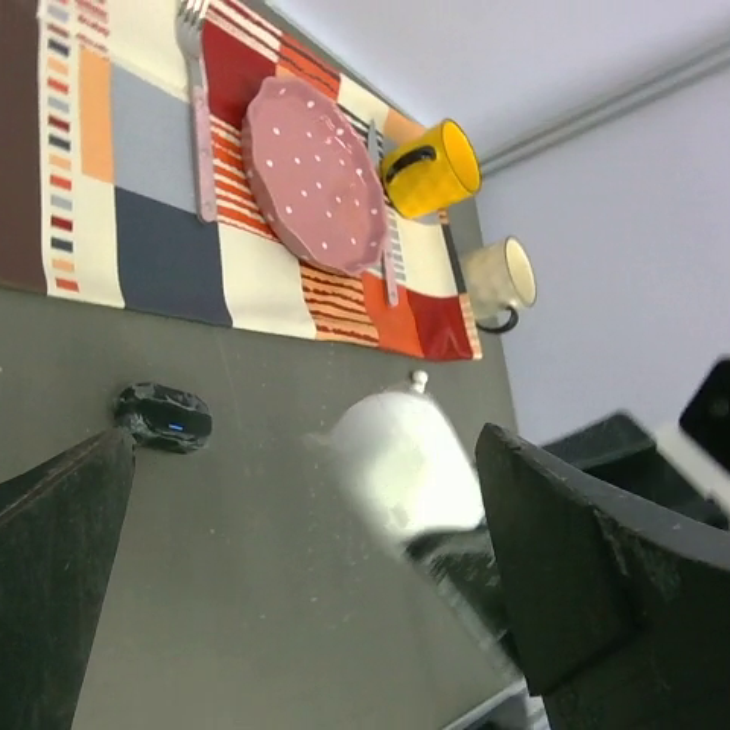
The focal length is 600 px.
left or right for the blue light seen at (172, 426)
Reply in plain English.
Measured against the claw, the blue light seen at (172, 426) lies left.
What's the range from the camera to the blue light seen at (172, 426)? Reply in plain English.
From the viewpoint of this photo, the blue light seen at (172, 426) is 362 mm away.
